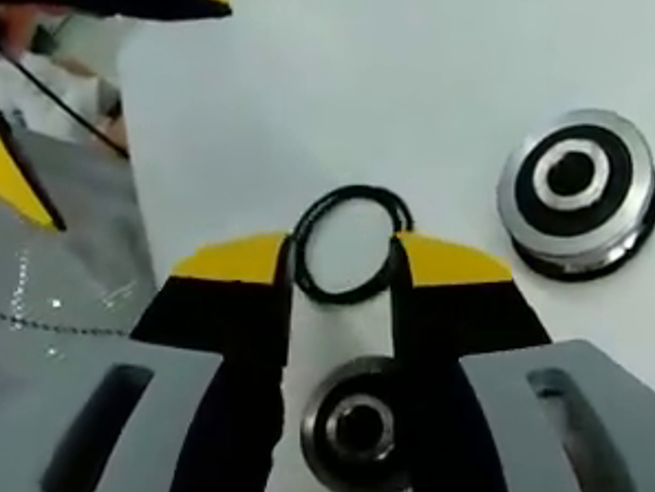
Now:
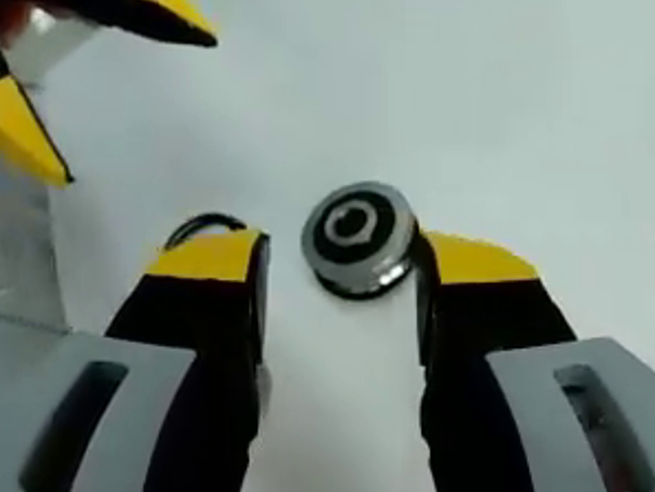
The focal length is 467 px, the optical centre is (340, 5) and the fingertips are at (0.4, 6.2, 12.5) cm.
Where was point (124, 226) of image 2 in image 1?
[198, 217]
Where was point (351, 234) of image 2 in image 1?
[575, 192]
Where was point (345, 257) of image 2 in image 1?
[565, 226]
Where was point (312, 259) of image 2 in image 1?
[516, 230]
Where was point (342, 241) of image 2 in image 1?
[563, 203]
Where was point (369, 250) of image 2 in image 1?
[600, 215]
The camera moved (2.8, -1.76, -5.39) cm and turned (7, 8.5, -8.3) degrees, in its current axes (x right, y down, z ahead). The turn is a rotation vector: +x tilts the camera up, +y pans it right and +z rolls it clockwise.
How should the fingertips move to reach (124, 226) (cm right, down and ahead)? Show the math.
Same point in image 1: (198, 217)
Lens distortion: too large to triangulate
Estimated depth: about 22.4 cm
Right of the camera: about -12.3 cm
Down from the camera: about 12.5 cm
From the fingertips = (right, down, depth) - fingertips = (-12.3, 12.5, 22.4) - (0.4, 6.2, 12.5) = (-12.7, 6.3, 9.9) cm
If I closed now, would that point be between the fingertips? no
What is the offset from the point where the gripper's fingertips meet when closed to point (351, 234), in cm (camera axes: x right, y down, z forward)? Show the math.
Same point in image 1: (575, 192)
Lens distortion: too large to triangulate
Estimated depth: about 14.9 cm
Right of the camera: about 0.4 cm
Down from the camera: about 8.0 cm
From the fingertips = (right, down, depth) - fingertips = (0.4, 8.0, 14.9) - (0.4, 6.2, 12.5) = (0.0, 1.8, 2.4) cm
If I closed now, would that point be between the fingertips? no
